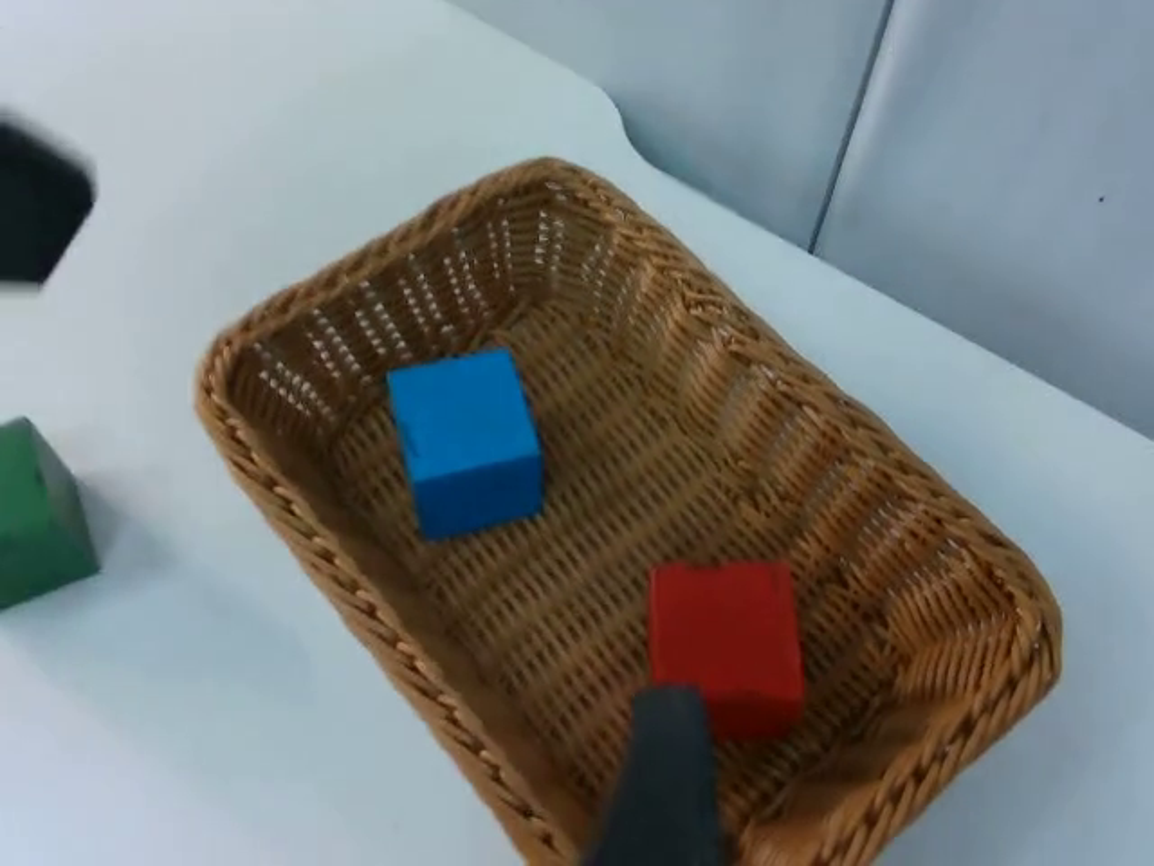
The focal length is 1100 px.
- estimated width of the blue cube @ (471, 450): 0.050 m.
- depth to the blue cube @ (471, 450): 0.404 m.
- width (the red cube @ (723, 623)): 0.050 m.
